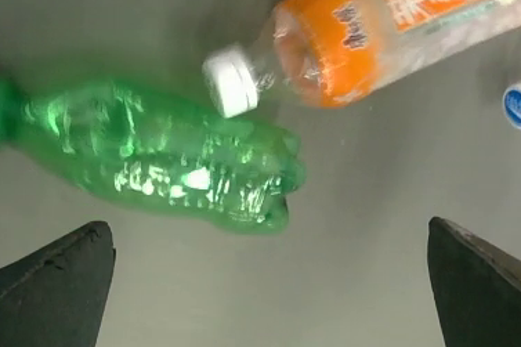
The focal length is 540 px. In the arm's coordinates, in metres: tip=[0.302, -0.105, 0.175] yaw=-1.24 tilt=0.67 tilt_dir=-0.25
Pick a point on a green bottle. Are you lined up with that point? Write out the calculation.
Green bottle: at (138, 147)
Where the gripper would land if lowered straight down: (168, 130)
Offset right in the picture ~ -0.015 m
Offset up in the picture ~ -0.007 m
Picture right, in the arm's axes = (cos(yaw), sin(yaw)) = (cos(-1.24), sin(-1.24)) = (0.325, -0.946)
Picture up, in the arm's axes = (-sin(yaw), cos(yaw)) = (0.946, 0.325)
Move = offset right * picture right + offset up * picture up = -0.015 * (0.325, -0.946) + (-0.007) * (0.946, 0.325) = (-0.011, 0.012) m
Goal = tip + move = (0.302, -0.105) + (-0.011, 0.012) = (0.291, -0.093) m
Distance to move = sqrt((-0.011)**2 + 0.012**2) = 0.016 m
Lined up (within 0.02 m)? 0.016 < 0.02, so yes
